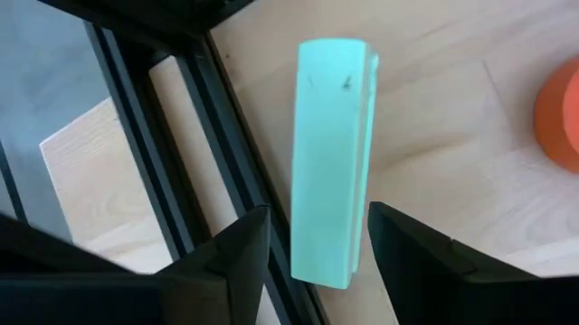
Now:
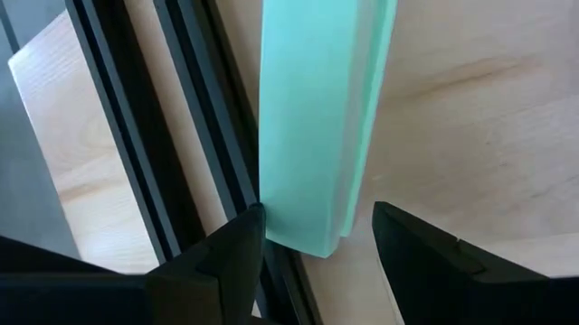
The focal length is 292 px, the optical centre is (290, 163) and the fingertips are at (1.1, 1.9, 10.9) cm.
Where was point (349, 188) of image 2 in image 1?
[356, 220]
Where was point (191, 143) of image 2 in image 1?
[219, 196]
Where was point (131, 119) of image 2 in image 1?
[165, 179]
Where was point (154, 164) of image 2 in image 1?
[183, 213]
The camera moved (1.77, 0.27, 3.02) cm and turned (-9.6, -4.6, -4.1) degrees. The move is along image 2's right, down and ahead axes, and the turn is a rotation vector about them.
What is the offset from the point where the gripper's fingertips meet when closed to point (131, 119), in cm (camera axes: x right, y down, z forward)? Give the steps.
Match in image 1: (165, 179)
Lens distortion: small
Corrected for the turn = (165, 179) rotated by (9.6, 4.6, 4.1) degrees = (192, 122)
Parallax in x = 192 - 131 = 61 px
Pixels from centre = 192 - 290 = -98 px
Depth = (focal length * move right - pixels from centre * move ahead) / parallax = (292 * 1.77 - (-98) * 3.02) / 61 = (516.84 - (-295.96)) / 61 = 812.8 / 61 = 13.3 cm
Right of the camera = (x - centre x) * depth / focal length = (131 - 290) * 13.3 / 292 = -7.2 cm
Down from the camera = (y - centre y) * depth / focal length = (119 - 163) * 13.3 / 292 = -2.0 cm
From the fingertips = (right, down, depth) - fingertips = (-7.2, -2.0, 13.3) - (1.1, 1.9, 10.9) = (-8.3, -3.9, 2.4) cm
Between the fingers? no
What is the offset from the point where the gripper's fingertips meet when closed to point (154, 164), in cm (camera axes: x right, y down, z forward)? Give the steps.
Match in image 1: (183, 213)
Lens distortion: small
Corrected for the turn = (183, 213) rotated by (9.6, 4.6, 4.1) degrees = (209, 156)
Parallax in x = 209 - 154 = 55 px
Pixels from centre = 209 - 290 = -81 px
Depth = (focal length * move right - pixels from centre * move ahead) / parallax = (292 * 1.77 - (-81) * 3.02) / 55 = (516.84 - (-244.62)) / 55 = 761.46 / 55 = 13.8 cm
Right of the camera = (x - centre x) * depth / focal length = (154 - 290) * 13.8 / 292 = -6.4 cm
Down from the camera = (y - centre y) * depth / focal length = (164 - 163) * 13.8 / 292 = 0.0 cm
From the fingertips = (right, down, depth) - fingertips = (-6.4, 0.0, 13.8) - (1.1, 1.9, 10.9) = (-7.5, -1.9, 2.9) cm
Between the fingers? no
